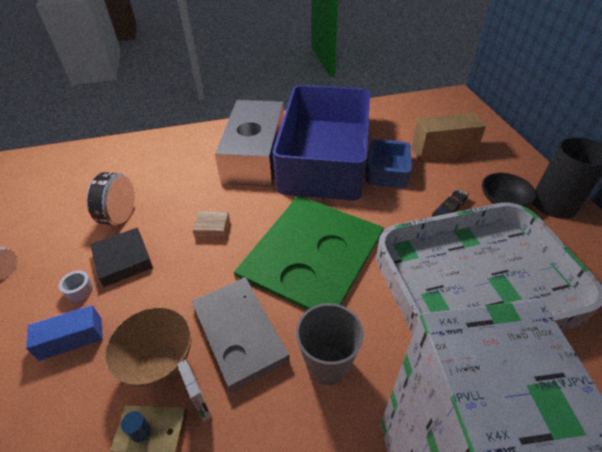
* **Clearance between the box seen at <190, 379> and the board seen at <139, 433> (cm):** 1.1
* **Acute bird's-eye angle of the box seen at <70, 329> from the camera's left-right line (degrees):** 22
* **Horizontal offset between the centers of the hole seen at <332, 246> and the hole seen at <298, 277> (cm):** 7.8
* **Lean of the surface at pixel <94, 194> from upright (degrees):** 51
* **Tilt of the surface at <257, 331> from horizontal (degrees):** 0
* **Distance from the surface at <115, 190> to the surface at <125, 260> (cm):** 11.8
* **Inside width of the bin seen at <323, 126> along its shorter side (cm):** 14.6
